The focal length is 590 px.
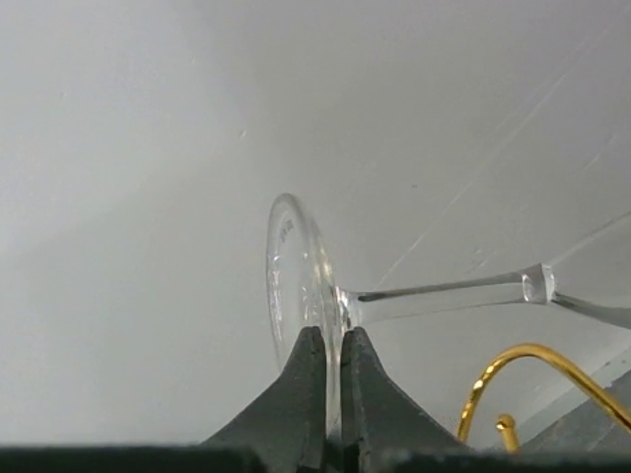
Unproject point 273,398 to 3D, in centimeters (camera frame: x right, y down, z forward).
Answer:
(-0.7, 2.7, 9.6)

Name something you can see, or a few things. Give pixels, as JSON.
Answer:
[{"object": "stem", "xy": [451, 300]}]

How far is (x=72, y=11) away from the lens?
0.36 metres

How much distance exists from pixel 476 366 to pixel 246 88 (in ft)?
1.13

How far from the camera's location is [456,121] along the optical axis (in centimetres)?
39.7

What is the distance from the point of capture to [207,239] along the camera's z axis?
0.47 metres

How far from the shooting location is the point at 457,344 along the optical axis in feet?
1.77

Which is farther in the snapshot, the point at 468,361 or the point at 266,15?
the point at 468,361

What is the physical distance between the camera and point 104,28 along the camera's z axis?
36.7 centimetres

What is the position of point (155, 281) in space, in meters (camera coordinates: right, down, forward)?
(-0.133, 0.038, 0.500)

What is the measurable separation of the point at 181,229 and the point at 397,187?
0.17 m

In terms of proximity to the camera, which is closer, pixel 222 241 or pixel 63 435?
pixel 222 241

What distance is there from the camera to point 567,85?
377mm

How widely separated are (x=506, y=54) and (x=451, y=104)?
4.5 centimetres

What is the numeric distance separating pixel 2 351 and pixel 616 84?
0.56 meters

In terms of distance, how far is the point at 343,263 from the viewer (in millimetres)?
482

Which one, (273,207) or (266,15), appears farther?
(273,207)

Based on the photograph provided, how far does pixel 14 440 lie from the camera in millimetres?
659
